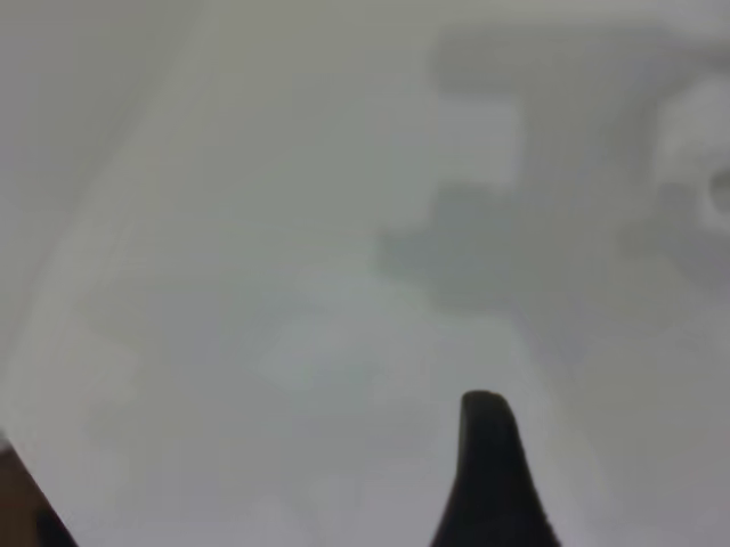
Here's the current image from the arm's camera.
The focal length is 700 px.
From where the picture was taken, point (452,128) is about 31 centimeters away.
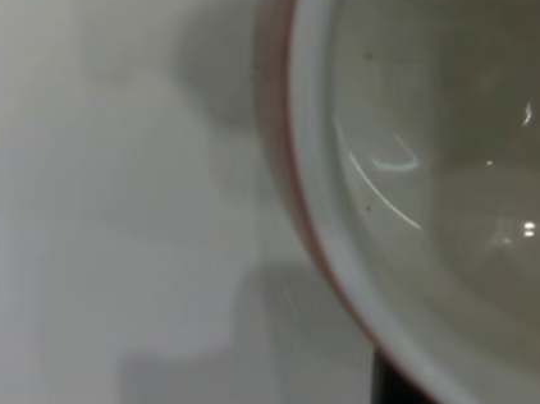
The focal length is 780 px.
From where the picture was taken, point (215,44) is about 18 centimeters away.
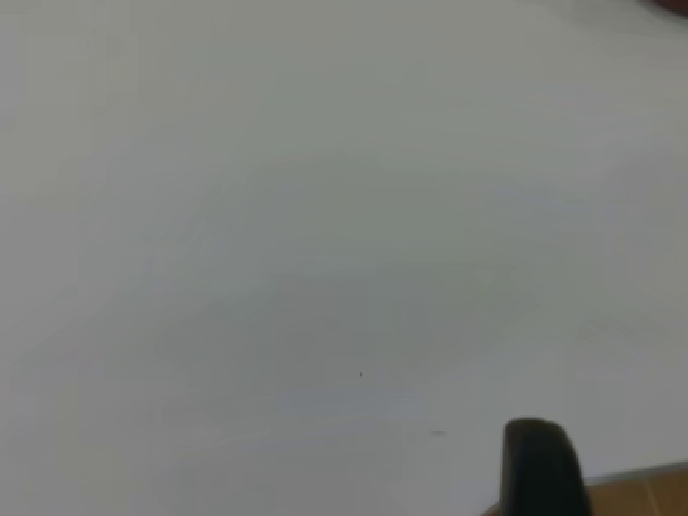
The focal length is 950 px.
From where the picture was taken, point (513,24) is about 59 centimeters away.
